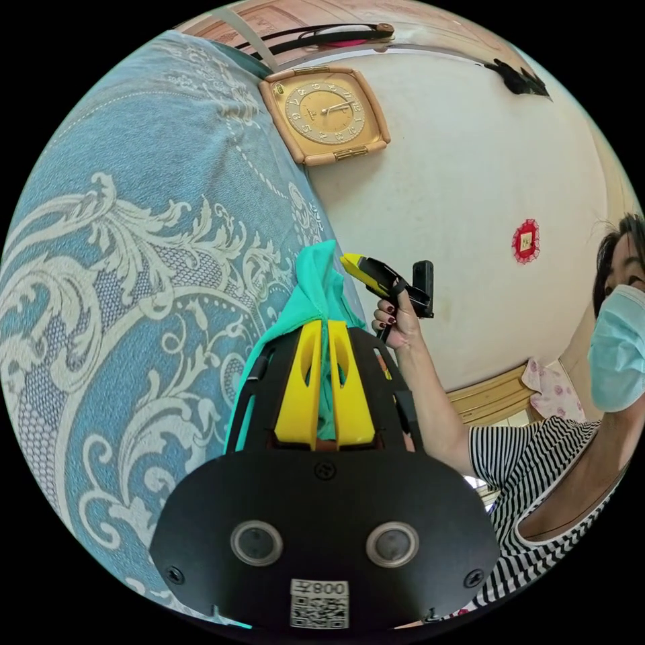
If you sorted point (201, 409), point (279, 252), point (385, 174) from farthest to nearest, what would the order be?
1. point (385, 174)
2. point (279, 252)
3. point (201, 409)

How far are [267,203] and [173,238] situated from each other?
0.669 ft

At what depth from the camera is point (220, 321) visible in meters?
0.125

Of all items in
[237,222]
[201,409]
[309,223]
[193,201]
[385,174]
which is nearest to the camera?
[201,409]

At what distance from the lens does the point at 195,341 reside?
0.332 ft

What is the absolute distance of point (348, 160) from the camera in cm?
60.7

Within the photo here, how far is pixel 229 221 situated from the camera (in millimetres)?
155

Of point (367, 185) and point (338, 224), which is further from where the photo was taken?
point (338, 224)

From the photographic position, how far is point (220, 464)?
1.80 inches

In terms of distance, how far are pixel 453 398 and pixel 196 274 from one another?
8.074 feet

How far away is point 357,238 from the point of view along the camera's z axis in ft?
2.794

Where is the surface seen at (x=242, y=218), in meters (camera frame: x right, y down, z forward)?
(-0.091, -0.122, 0.178)

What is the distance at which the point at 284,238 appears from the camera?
0.283m

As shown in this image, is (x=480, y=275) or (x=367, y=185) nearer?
(x=367, y=185)

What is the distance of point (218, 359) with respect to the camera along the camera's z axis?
0.378ft

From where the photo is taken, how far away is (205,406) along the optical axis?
94 millimetres

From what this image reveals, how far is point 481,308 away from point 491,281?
22.9cm

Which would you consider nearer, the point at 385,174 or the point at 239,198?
the point at 239,198

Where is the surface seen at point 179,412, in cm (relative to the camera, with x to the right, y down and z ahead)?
(-7.6, 4.4, 7.7)

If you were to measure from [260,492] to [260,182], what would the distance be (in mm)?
349

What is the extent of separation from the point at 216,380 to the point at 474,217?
1.206m

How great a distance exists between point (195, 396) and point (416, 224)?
1.022 m

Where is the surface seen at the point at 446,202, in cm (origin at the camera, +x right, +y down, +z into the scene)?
(59.1, -60.9, 67.9)
